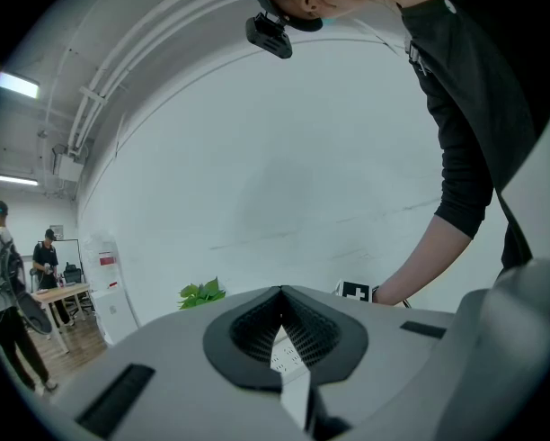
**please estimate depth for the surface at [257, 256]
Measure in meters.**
About 0.470 m.

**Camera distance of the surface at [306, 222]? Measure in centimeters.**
Its depth is about 44.0 cm.

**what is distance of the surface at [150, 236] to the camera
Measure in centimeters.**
It's 60.9 cm away.

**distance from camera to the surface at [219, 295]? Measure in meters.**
Depth: 0.467 m.

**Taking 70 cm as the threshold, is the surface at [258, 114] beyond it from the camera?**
no

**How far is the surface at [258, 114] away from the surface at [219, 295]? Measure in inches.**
Estimated: 30.0 in.

